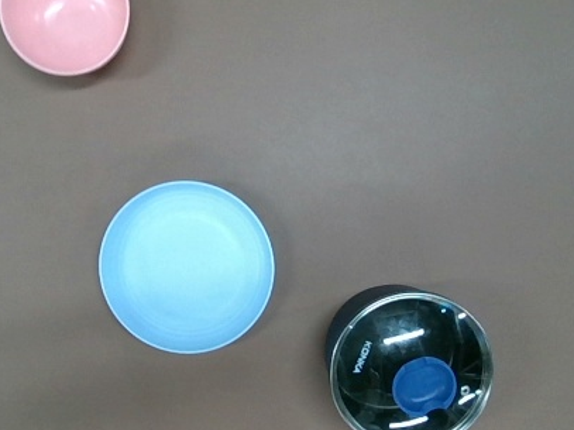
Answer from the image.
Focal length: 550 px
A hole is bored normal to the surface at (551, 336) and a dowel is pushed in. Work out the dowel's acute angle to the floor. 90°
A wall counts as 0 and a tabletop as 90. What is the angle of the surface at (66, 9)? 85°
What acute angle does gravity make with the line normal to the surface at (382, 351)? 9°
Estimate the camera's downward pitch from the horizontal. 87°
